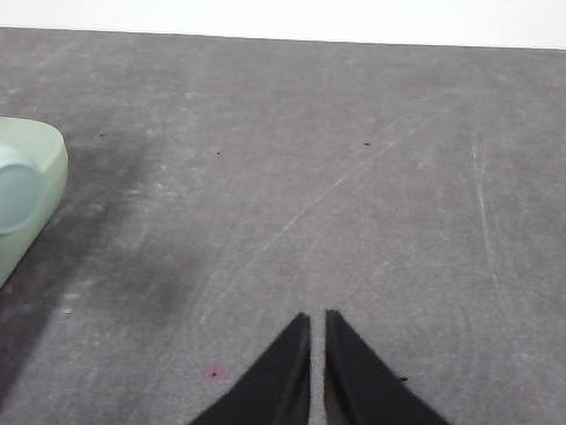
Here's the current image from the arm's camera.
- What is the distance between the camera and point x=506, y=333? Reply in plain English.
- The distance between the lens and point x=506, y=333 is 10.7in.
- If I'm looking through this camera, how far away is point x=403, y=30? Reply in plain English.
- Point x=403, y=30 appears at a camera distance of 26.5in.
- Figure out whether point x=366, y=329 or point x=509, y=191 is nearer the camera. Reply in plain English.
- Weighing point x=509, y=191 against point x=366, y=329 for camera distance, the nearer is point x=366, y=329.
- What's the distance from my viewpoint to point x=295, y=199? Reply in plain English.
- Seen from the camera, point x=295, y=199 lies at a depth of 14.8in.
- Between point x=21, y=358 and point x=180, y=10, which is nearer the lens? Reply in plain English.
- Out of point x=180, y=10 and point x=21, y=358, closest to the camera is point x=21, y=358.
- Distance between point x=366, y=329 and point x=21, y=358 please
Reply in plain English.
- The actual distance between point x=366, y=329 and point x=21, y=358 is close to 6.7in.
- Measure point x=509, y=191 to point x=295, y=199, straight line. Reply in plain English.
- A straight line from point x=509, y=191 to point x=295, y=199 would be 6.5in long.
